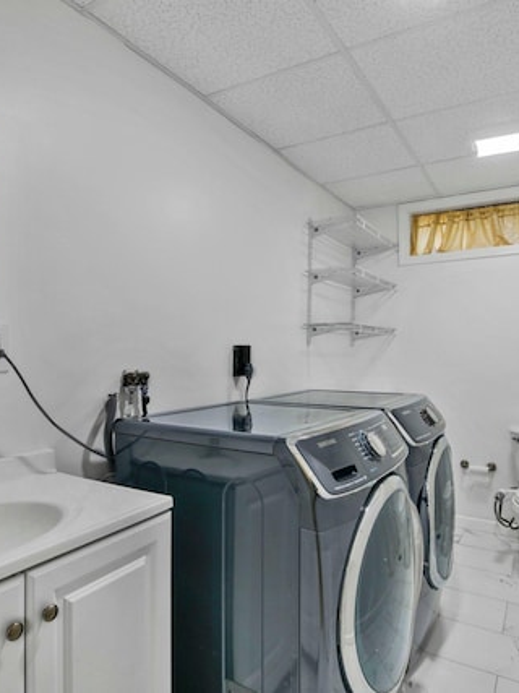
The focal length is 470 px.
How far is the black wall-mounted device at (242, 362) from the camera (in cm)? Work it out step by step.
Opposite edges: (242, 344), (242, 377)
Physical size ~ 16.5 cm
Apparent size = 377 - 344 = 33 px
Distance from the camera = focal length * physical size / apparent size = 470 * 16.5 / 33 = 235.0 cm
